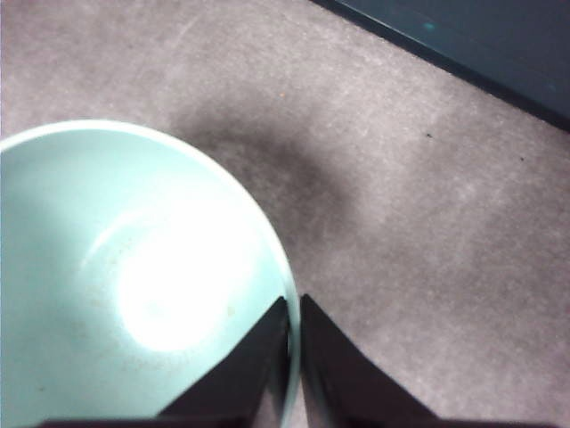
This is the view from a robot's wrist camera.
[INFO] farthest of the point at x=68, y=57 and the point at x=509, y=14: point at x=68, y=57
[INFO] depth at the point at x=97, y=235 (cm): 15
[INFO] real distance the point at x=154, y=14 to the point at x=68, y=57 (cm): 4
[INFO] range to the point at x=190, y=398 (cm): 7
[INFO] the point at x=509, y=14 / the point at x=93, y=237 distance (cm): 18
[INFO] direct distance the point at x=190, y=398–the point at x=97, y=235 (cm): 10
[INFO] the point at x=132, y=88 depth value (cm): 17
